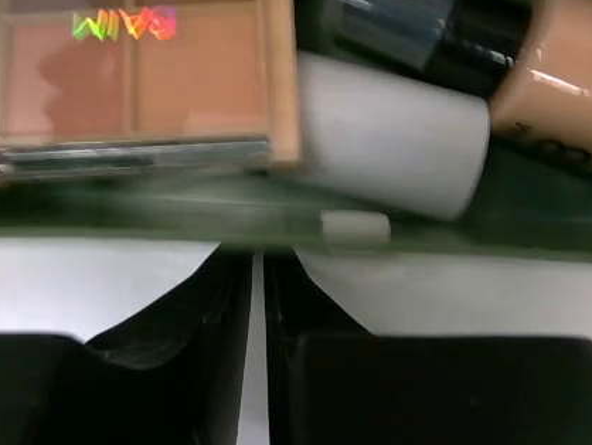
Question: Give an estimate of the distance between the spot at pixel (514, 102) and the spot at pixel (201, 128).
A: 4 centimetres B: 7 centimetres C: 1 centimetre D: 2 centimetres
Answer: B

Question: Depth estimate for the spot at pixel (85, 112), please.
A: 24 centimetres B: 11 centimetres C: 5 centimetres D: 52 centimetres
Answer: B

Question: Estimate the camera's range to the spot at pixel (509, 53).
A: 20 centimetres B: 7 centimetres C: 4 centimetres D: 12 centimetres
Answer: D

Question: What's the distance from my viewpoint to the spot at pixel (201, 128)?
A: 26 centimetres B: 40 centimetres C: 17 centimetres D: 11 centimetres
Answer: D

